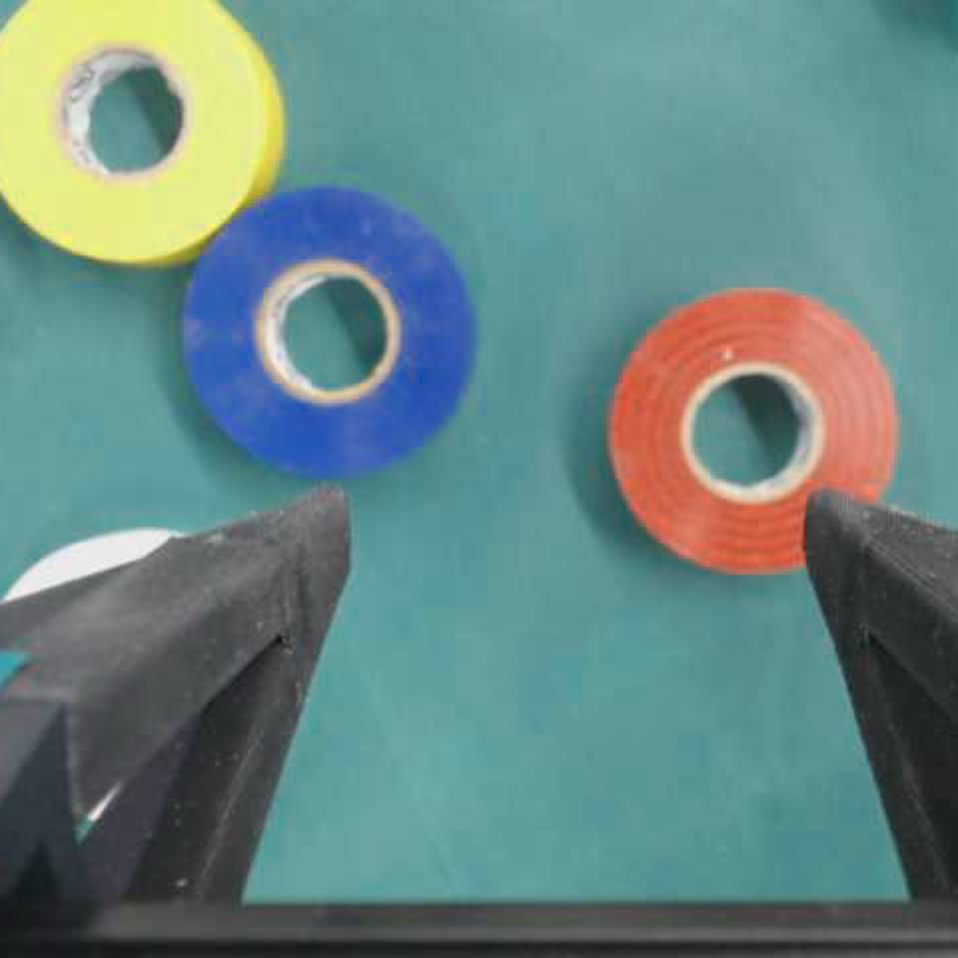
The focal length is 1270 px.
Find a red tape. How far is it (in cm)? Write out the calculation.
Location: (745, 529)
Edges: (642, 524), (857, 333)
Apparent span = sqrt((857 - 642)**2 + (524 - 333)**2) = 288 px
Actual span ~ 7.5 cm
Distance = focal length * actual span / apparent span = 1270 * 7.5 / 288 = 33.1 cm
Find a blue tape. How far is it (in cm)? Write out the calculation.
Location: (328, 224)
Edges: (264, 202), (392, 459)
Apparent span = sqrt((392 - 264)**2 + (459 - 202)**2) = 287 px
Actual span ~ 7.4 cm
Distance = focal length * actual span / apparent span = 1270 * 7.4 / 287 = 32.7 cm
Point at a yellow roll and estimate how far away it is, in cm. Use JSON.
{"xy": [60, 50], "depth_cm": 32.6}
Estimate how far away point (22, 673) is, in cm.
9.6
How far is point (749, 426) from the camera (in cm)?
34.9
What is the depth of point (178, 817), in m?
0.127
